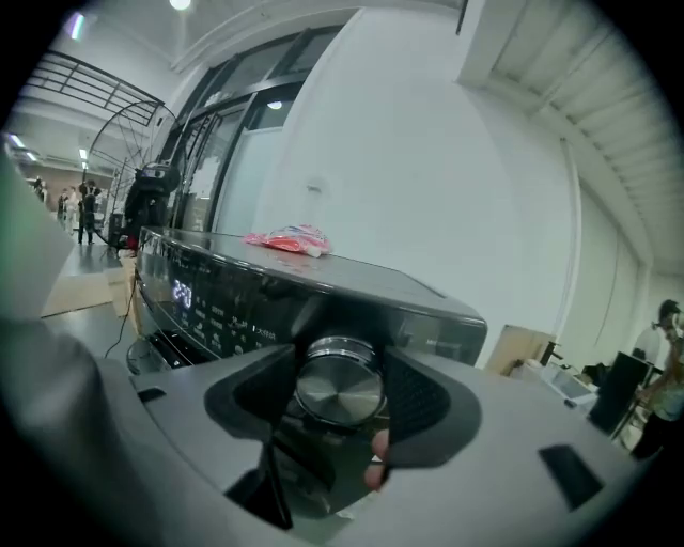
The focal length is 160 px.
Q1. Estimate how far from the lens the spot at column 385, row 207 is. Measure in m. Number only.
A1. 0.802

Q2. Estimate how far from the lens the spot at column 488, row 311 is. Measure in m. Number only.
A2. 0.718

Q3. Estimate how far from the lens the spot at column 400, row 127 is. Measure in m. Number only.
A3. 0.739

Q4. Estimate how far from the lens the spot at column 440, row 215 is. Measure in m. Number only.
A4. 0.743

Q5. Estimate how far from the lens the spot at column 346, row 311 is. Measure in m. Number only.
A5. 0.102

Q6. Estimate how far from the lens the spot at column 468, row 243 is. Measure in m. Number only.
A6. 0.721

